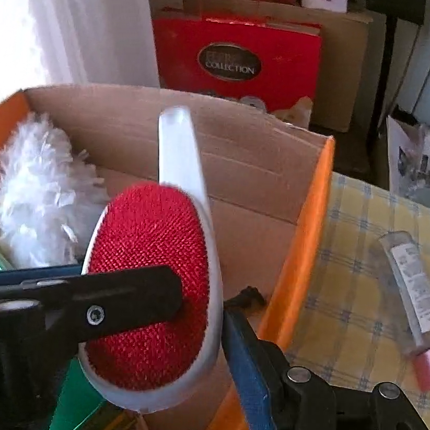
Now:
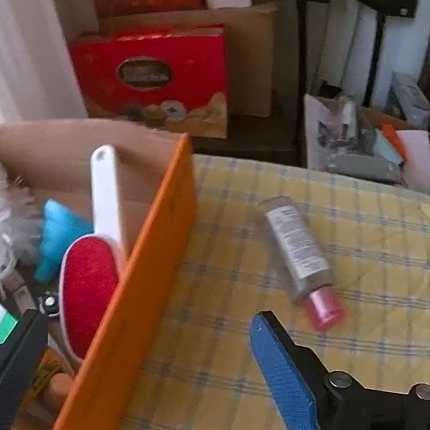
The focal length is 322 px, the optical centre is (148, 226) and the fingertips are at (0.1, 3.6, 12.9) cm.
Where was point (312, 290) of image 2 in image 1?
[429, 347]
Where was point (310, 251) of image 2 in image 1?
out of view
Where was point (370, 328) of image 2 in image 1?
out of view
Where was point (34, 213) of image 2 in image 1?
[102, 199]
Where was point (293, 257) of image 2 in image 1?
[416, 307]
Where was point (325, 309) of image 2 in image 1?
out of view
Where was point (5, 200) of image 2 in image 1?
[67, 179]
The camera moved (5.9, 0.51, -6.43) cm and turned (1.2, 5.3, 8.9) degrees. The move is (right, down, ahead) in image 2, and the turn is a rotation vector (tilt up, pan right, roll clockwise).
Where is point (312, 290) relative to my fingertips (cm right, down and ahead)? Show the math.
Same point in image 1: (429, 347)
Lens distortion: too large to triangulate
Depth by eye ≈ 22.2 cm
Right of the camera ≈ 12.6 cm
Down from the camera ≈ 4.9 cm
From the fingertips = (right, down, depth) − fingertips = (12.6, 4.9, 22.2) − (0.1, 3.6, 12.9) = (12.5, 1.3, 9.3) cm
Would closing now pinch that exact spot? no
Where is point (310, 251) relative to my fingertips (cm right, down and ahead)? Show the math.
Same point in image 1: out of view, so can't triangulate
Depth by eye ≈ 23.6 cm
Right of the camera ≈ 13.1 cm
Down from the camera ≈ 2.0 cm
From the fingertips = (right, down, depth) − fingertips = (13.1, 2.0, 23.6) − (0.1, 3.6, 12.9) = (13.0, -1.6, 10.7) cm
Would closing now pinch that exact spot? no
